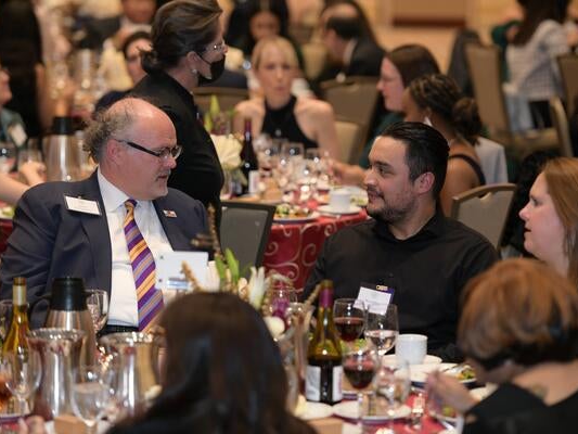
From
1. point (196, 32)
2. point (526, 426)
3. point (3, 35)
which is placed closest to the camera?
point (526, 426)

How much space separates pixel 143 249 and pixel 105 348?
1138 mm

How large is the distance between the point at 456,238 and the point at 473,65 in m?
7.82

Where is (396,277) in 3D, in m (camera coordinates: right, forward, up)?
(0.35, 5.48, -0.20)

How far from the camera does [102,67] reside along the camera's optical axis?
12427 mm

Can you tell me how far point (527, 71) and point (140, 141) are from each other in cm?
794

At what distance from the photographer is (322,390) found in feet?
13.6

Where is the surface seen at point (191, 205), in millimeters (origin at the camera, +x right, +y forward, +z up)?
(-336, 5724, 39)

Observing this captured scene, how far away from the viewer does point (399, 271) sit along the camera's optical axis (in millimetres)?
5483

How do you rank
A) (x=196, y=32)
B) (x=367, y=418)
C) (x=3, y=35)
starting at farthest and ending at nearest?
(x=3, y=35) > (x=196, y=32) > (x=367, y=418)

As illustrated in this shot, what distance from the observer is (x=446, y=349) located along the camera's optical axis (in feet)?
16.5

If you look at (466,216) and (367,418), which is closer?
(367,418)

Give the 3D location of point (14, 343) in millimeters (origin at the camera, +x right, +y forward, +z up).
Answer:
(-716, 4344, -330)

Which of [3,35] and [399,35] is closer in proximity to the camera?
[3,35]

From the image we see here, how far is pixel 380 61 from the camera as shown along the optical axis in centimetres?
1299

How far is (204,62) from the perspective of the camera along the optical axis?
662 centimetres

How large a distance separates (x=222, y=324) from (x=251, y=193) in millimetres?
5147

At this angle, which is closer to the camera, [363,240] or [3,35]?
[363,240]

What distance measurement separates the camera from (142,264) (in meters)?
5.31

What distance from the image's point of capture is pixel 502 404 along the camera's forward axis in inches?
130

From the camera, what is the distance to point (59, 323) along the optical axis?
424 centimetres

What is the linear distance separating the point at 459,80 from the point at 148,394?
1040cm

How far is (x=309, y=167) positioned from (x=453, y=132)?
0.92 metres
